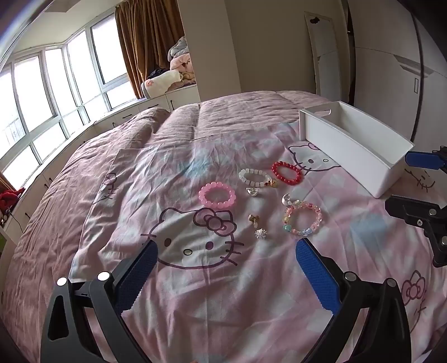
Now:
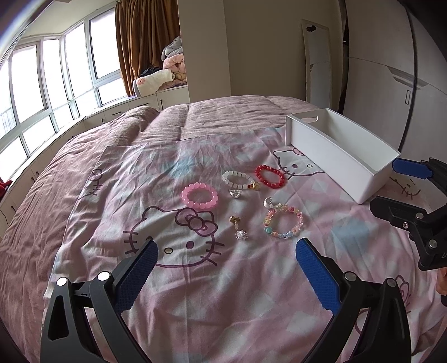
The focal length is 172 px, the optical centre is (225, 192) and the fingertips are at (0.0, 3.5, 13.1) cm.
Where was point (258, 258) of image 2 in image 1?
[278, 257]
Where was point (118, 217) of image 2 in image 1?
[134, 220]
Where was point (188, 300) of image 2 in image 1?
[208, 302]
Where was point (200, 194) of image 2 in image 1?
[217, 194]
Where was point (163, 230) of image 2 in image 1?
[181, 231]
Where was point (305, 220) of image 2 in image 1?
[324, 216]
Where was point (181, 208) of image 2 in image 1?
[199, 208]
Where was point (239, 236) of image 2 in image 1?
[259, 235]
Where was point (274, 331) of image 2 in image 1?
[294, 330]
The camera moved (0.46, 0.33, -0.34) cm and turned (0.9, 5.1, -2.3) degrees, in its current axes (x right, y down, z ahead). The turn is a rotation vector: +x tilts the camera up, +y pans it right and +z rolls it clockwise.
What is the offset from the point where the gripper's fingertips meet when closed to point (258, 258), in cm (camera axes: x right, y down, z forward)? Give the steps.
In image 1: (278, 257)
Lens distortion: small
Without the rotation = (278, 257) rotated by (-0.9, -5.1, 2.3) degrees = (259, 260)
Parallax in y = 260 − 258 = 2 px, too small to triangulate
Depth ≈ 25.6 cm
Right of the camera ≈ 5.3 cm
Down from the camera ≈ 10.5 cm
From the fingertips = (right, down, depth) − fingertips = (5.3, 10.5, 25.6) − (0.0, 3.5, 13.1) = (5.3, 7.0, 12.5) cm
Between the fingers? no
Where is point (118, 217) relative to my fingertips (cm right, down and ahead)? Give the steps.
In image 1: (134, 220)
Lens distortion: too large to triangulate
Depth ≈ 28.9 cm
Right of the camera ≈ -21.2 cm
Down from the camera ≈ 4.8 cm
From the fingertips = (right, down, depth) − fingertips = (-21.2, 4.8, 28.9) − (0.0, 3.5, 13.1) = (-21.2, 1.3, 15.8) cm
Between the fingers? no
